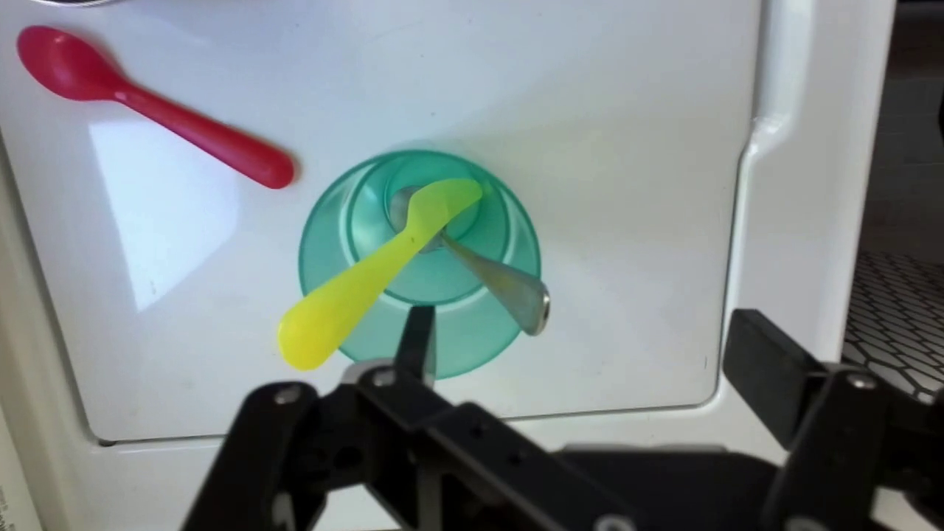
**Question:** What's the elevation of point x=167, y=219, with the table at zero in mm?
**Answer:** Point x=167, y=219 is 0 mm above the table.

